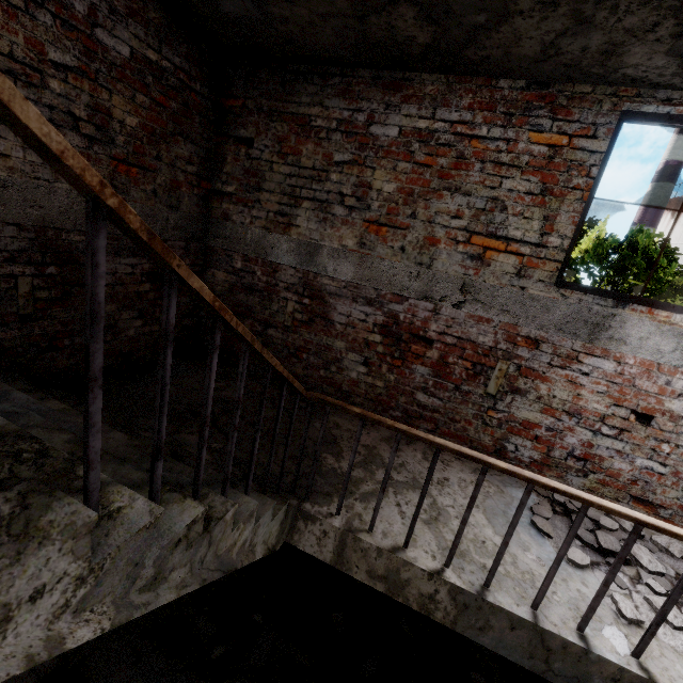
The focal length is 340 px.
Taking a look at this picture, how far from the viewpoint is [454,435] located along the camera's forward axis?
350cm

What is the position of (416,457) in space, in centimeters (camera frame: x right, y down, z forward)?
(72, 110, 325)

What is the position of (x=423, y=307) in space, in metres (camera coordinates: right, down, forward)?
(0.80, -0.33, 3.36)

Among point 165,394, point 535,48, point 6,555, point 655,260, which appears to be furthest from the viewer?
point 655,260

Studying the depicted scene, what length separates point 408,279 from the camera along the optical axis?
336 cm

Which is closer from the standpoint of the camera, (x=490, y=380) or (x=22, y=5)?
(x=22, y=5)

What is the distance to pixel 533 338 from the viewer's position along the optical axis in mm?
3078

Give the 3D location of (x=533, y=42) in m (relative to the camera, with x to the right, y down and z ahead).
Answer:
(1.29, -2.02, 2.30)

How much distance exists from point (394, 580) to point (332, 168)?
11.5ft

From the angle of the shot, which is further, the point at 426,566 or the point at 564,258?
the point at 564,258

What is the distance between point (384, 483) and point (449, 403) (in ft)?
5.07

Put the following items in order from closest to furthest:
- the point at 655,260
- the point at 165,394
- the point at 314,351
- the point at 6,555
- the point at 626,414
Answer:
the point at 6,555 → the point at 165,394 → the point at 626,414 → the point at 314,351 → the point at 655,260

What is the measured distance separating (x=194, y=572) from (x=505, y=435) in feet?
9.72

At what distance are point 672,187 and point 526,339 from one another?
8384 cm

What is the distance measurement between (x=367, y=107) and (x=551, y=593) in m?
4.05

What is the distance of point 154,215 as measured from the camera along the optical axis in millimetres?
3373

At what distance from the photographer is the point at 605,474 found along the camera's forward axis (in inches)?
121

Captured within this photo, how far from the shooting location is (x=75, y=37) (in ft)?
7.88

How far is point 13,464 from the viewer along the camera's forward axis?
85 centimetres

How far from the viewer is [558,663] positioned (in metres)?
1.90

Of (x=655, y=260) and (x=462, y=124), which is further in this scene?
(x=655, y=260)

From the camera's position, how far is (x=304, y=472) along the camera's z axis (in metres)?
2.70

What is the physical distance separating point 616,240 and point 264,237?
21.3 meters
